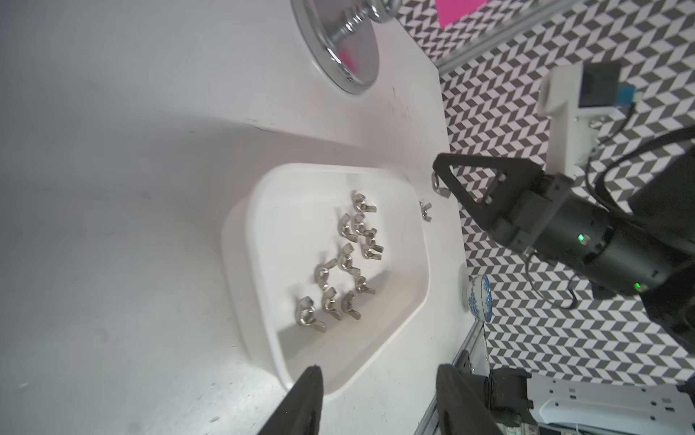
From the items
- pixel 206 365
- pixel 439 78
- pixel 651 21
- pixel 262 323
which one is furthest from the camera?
pixel 439 78

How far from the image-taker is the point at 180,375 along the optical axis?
6.27 inches

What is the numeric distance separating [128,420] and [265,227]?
0.453 feet

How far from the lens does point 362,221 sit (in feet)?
1.059

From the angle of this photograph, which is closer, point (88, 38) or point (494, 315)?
point (88, 38)

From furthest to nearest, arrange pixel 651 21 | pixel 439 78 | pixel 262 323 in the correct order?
pixel 439 78
pixel 651 21
pixel 262 323

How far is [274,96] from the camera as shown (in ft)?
0.801

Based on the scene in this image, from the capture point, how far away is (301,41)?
11.22 inches

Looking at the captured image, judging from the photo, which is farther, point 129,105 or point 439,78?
point 439,78

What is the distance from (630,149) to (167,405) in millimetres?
852

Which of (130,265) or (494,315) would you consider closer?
(130,265)

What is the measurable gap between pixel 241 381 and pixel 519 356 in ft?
2.544

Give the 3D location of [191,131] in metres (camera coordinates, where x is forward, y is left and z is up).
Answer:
(0.181, 0.129, 0.069)

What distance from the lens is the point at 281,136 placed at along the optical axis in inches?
9.67

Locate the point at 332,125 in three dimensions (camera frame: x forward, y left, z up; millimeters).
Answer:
(310, 39, 124)

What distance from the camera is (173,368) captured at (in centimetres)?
15.7

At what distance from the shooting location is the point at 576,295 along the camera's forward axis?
0.606m

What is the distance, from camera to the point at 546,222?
192 mm

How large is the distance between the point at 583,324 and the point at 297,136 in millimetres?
770

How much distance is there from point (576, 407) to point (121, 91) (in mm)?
621

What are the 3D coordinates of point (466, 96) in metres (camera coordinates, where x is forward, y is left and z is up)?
(0.710, -0.297, 0.363)

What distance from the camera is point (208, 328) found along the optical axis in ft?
0.575
